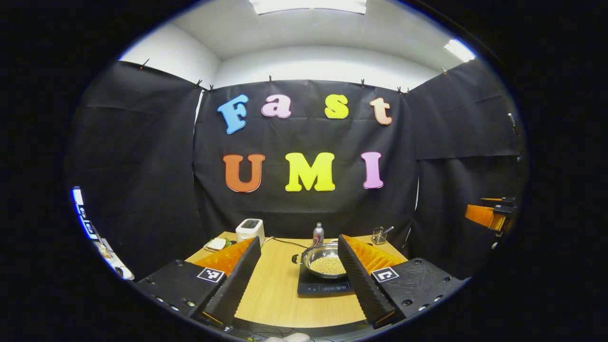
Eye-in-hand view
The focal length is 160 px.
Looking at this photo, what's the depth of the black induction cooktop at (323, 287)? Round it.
Approximately 40 centimetres
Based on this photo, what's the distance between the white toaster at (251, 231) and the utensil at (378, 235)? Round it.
Approximately 71 centimetres
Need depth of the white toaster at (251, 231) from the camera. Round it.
Approximately 70 centimetres
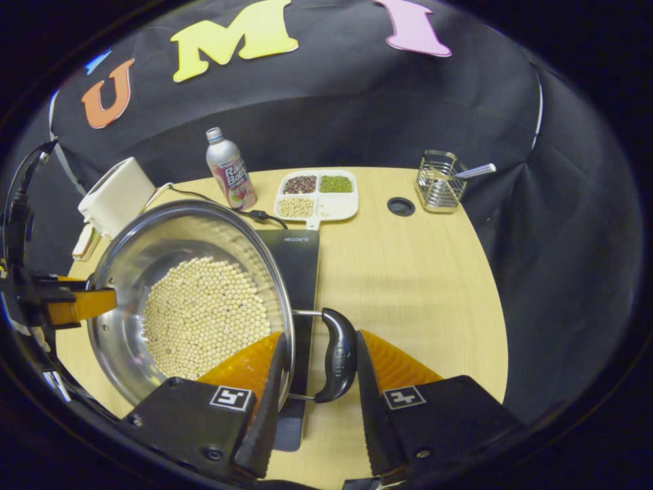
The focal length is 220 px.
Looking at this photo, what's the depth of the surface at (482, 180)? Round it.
Approximately 58 centimetres
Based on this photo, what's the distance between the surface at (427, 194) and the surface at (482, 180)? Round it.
Approximately 44 centimetres
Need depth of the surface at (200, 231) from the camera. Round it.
Approximately 20 centimetres
